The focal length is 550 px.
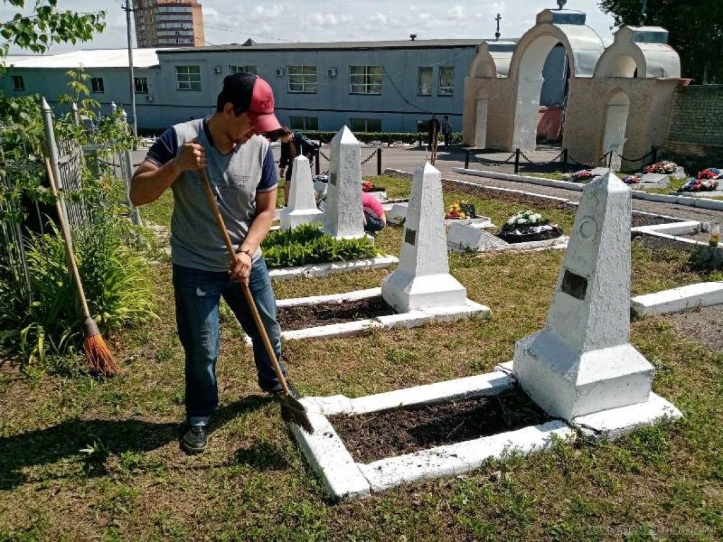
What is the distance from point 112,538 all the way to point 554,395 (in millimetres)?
2585

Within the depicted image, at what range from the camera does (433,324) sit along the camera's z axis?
5.16 m

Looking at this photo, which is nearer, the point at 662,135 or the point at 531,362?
the point at 531,362

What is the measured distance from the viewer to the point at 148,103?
3541 centimetres

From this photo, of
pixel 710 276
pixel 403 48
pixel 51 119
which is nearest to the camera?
pixel 51 119

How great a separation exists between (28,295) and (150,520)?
2661mm

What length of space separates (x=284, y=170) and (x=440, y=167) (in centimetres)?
602

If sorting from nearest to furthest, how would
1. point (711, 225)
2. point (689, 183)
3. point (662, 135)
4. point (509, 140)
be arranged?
1. point (711, 225)
2. point (689, 183)
3. point (662, 135)
4. point (509, 140)

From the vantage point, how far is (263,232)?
3.19m

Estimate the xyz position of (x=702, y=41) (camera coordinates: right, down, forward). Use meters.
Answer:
(13.88, -9.35, 22.53)

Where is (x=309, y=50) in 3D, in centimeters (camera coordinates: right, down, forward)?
(-284, -1199, 3017)

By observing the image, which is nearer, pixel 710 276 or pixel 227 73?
pixel 710 276

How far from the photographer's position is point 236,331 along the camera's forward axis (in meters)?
4.91

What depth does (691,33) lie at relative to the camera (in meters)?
24.0

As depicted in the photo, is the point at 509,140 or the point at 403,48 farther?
the point at 403,48

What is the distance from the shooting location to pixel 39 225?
525 centimetres

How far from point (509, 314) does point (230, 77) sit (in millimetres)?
3650

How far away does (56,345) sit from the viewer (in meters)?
4.39

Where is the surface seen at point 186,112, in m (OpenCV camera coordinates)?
(-10.97, -9.96, 34.84)

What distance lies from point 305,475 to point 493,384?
1.49m

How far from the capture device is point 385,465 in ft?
9.89

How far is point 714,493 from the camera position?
2896mm

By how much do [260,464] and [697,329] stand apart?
413 centimetres
